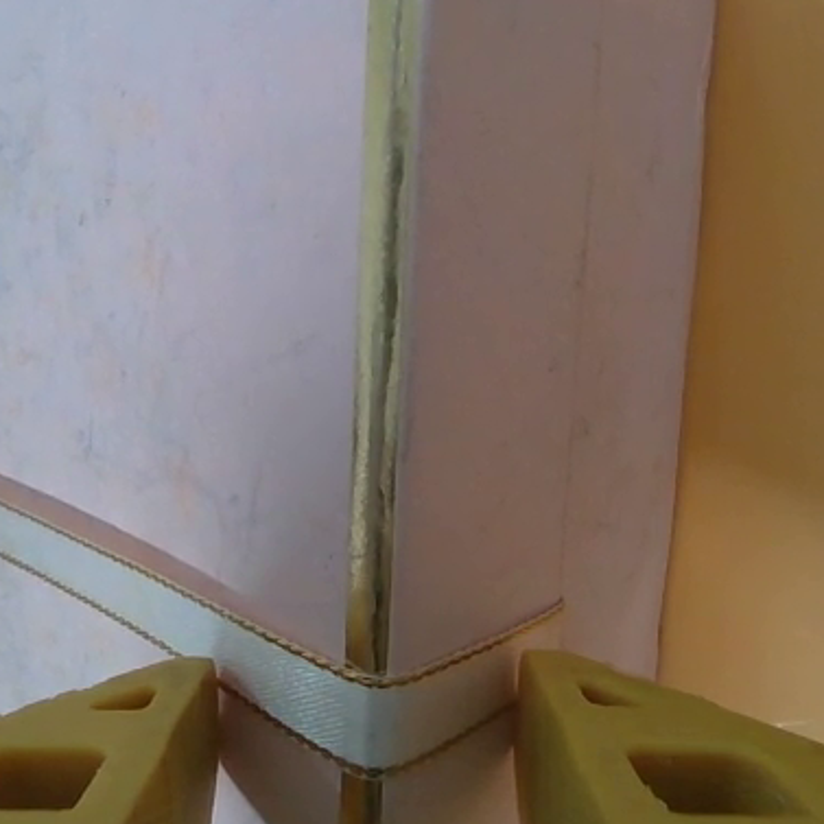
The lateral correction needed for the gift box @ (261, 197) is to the left.
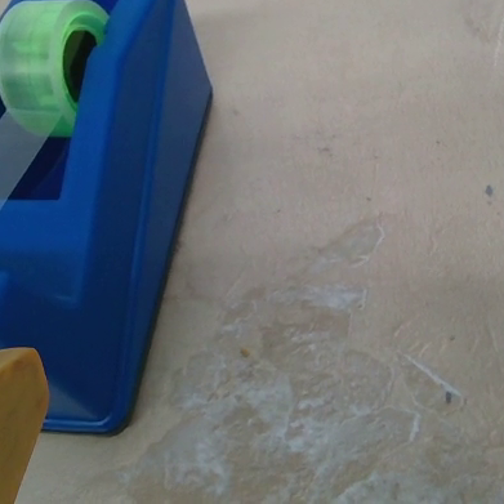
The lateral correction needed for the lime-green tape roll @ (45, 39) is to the left.
